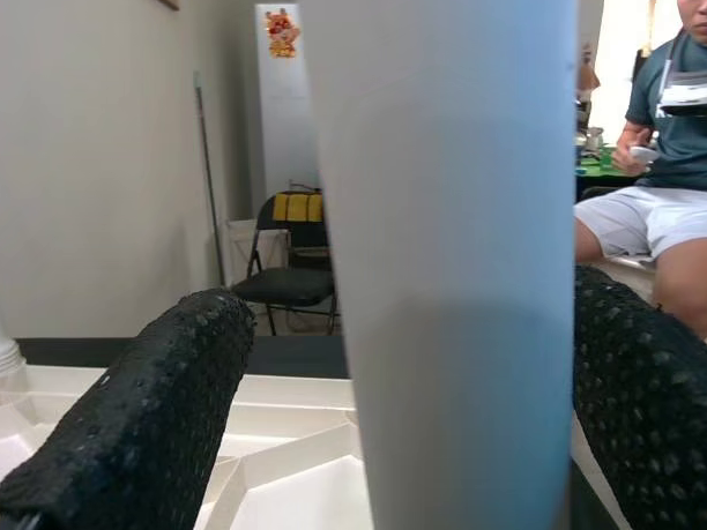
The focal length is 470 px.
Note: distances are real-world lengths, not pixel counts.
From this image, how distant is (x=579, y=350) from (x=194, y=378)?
0.06 m

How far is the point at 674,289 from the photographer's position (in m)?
0.88

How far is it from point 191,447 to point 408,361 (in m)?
0.03

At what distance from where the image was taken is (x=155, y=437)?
0.06m

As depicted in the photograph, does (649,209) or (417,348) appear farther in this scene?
(649,209)

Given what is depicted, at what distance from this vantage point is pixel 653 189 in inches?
42.78

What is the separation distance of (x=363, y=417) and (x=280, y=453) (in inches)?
13.15

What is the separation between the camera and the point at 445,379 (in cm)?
6.2

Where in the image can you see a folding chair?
(283, 274)

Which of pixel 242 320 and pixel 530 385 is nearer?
pixel 530 385

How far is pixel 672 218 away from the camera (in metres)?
0.97

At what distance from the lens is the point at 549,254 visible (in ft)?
0.20

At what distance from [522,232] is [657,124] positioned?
48.33 inches

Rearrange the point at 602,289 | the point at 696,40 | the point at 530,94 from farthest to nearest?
the point at 696,40
the point at 602,289
the point at 530,94

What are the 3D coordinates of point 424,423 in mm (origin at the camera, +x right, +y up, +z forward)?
(10, -22, 65)

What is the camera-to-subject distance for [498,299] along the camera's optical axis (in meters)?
0.06

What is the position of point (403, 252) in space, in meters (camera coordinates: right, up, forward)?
(0.006, 0.002, 0.060)

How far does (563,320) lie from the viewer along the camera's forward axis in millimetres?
66
